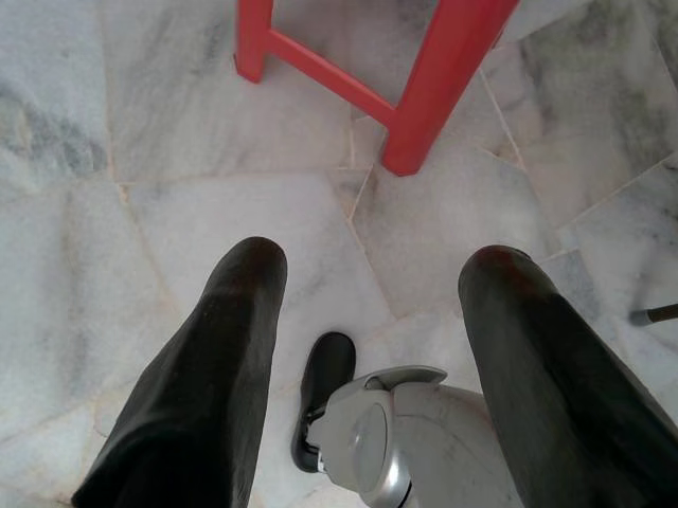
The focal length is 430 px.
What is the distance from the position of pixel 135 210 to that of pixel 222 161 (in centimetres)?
14.9

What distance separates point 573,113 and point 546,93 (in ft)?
0.200

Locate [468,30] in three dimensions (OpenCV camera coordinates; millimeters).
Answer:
(118, -204, 389)

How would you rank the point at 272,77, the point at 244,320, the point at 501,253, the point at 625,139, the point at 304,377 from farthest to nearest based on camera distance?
the point at 625,139
the point at 272,77
the point at 304,377
the point at 501,253
the point at 244,320

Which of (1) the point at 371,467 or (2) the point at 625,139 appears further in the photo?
(2) the point at 625,139

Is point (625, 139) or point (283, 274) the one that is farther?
point (625, 139)

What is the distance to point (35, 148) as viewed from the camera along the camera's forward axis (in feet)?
2.098

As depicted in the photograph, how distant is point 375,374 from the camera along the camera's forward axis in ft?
1.161

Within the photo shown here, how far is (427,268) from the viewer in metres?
0.686

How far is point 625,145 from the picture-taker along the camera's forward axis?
763 millimetres

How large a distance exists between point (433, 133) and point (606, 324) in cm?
44.7

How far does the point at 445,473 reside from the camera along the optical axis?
21.4cm

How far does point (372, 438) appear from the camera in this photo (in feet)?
0.980

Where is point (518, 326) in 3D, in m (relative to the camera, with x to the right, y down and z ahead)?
(0.032, 0.013, 0.076)

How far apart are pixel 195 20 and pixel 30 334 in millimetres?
539

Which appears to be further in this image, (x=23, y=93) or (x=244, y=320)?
(x=23, y=93)

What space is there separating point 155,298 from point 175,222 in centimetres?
11.6

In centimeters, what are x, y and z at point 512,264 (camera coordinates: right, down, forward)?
(3.6, 0.2, 9.1)

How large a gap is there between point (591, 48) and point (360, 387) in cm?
78.8

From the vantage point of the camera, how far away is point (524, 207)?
2.370ft

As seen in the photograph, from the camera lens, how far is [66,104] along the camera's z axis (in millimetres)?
653

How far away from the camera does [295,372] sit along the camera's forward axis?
0.641 m

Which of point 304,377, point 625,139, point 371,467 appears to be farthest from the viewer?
point 625,139
